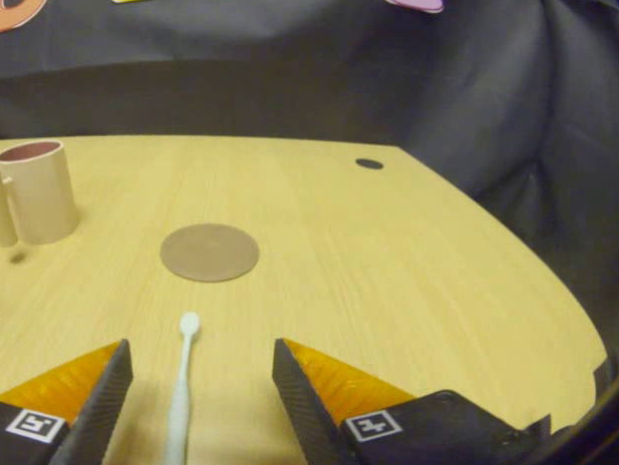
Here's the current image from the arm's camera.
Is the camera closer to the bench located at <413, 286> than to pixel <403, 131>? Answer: Yes.
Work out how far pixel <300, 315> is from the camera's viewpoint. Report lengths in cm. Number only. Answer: 23.7
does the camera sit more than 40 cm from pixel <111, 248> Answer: No.
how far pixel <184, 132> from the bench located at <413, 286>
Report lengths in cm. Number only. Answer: 57.5
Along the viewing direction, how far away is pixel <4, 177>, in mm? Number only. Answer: 181
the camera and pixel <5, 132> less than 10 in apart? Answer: No.
